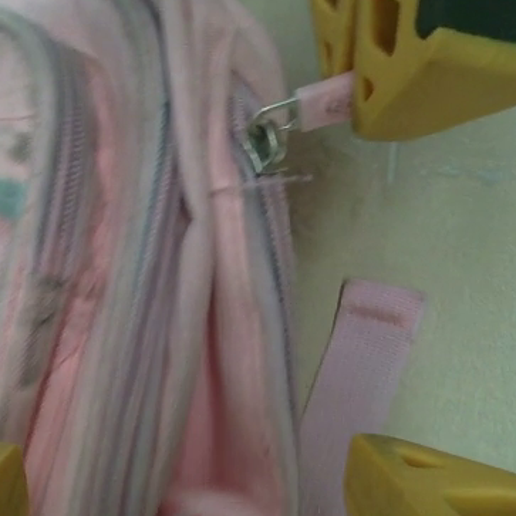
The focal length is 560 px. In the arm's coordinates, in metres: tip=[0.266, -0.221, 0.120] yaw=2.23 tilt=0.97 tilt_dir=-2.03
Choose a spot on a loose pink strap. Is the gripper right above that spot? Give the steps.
Loose pink strap: at (353, 364)
Going straight down, the gripper lands at: (242, 465)
Gap right in the picture ≈ 0.004 m
Gap up in the picture ≈ 0.034 m
Picture right, in the arm's axes = (cos(yaw), sin(yaw)) = (cos(2.23), sin(2.23)) = (-0.612, 0.790)
Picture up, in the arm's axes = (-sin(yaw), cos(yaw)) = (-0.790, -0.612)
Move = gap right × picture right + gap up × picture up = 0.004 × (-0.612, 0.790) + 0.034 × (-0.790, -0.612) = (-0.029, -0.018) m
Goal = tip + move = (0.266, -0.221) + (-0.029, -0.018) = (0.237, -0.239) m
Length of the move = √((-0.029)² + (-0.018)²) = 0.034 m
Lined up (within 0.02 m)? 0.034 ≥ 0.02, so no
